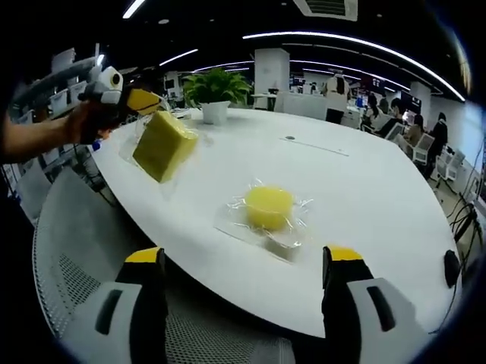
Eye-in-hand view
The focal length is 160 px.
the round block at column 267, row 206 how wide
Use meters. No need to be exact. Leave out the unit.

0.07

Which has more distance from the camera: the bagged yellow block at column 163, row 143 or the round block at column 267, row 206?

round block

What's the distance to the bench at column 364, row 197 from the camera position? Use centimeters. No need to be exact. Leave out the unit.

30

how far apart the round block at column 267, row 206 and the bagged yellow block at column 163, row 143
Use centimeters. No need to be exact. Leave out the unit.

18

